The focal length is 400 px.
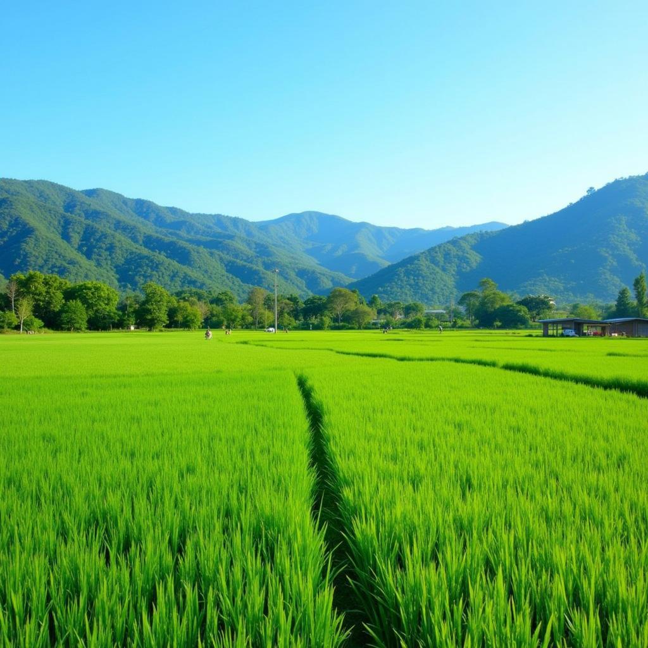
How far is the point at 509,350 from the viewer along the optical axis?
833 inches

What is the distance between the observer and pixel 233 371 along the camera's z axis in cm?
1322

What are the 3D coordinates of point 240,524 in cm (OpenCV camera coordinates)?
(-52, 124, 248)

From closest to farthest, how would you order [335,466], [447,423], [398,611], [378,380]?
[398,611] < [335,466] < [447,423] < [378,380]

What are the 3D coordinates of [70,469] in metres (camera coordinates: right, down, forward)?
(-2.25, 1.29, 3.54)

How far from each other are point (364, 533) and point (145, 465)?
7.70 feet

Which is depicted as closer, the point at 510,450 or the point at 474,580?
the point at 474,580

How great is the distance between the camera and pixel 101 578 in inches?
71.4

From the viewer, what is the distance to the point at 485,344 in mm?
27875

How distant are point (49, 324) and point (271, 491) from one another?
79880mm

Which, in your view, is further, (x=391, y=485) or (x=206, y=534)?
(x=391, y=485)

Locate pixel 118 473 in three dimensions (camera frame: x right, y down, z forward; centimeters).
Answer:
(-176, 127, 341)

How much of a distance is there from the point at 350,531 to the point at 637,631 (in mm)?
1478

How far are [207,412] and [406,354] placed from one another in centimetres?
1326

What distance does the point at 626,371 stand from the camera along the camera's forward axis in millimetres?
10891

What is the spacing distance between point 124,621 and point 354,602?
1.29m

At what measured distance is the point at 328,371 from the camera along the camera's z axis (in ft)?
40.6

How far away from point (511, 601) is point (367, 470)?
5.68 ft

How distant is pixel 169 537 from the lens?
242 centimetres

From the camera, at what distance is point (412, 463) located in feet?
12.1

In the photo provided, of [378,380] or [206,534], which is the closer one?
[206,534]

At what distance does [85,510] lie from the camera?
2.65 meters

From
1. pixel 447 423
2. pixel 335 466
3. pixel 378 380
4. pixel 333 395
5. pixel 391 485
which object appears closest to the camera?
pixel 391 485
